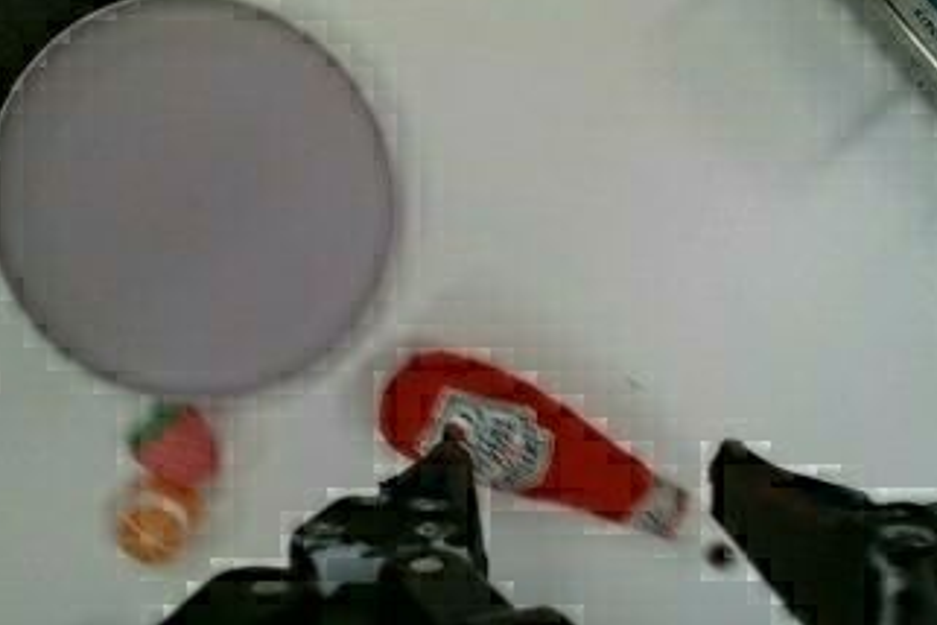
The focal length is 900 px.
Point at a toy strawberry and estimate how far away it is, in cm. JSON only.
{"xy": [176, 445], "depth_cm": 53.2}
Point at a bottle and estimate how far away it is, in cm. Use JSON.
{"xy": [529, 445], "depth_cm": 51.8}
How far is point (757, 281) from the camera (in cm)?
55.4
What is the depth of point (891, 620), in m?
0.120
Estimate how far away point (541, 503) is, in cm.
54.4
